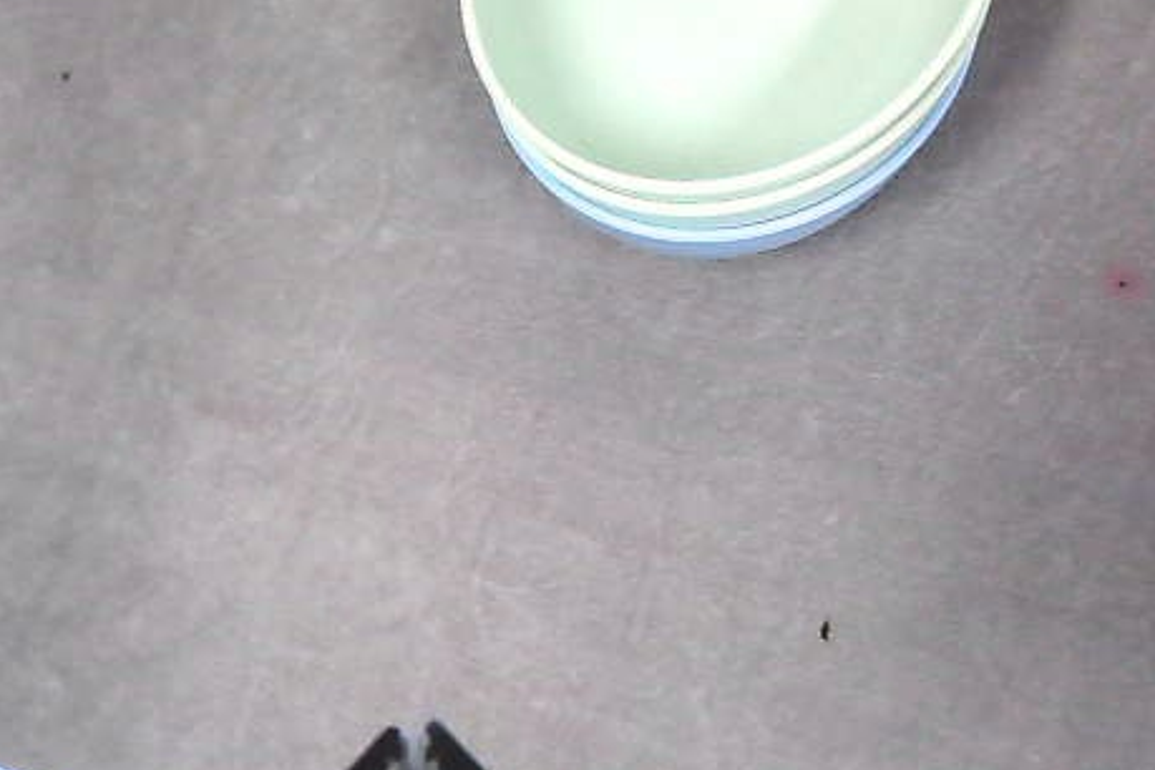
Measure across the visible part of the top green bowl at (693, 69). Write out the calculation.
Physical size ≈ 11.8 cm
Edges: (479, 69), (947, 69)
Apparent size = 947 - 479 = 468 px
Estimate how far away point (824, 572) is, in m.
0.342
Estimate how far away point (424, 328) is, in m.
0.390
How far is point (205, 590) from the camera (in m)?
0.393
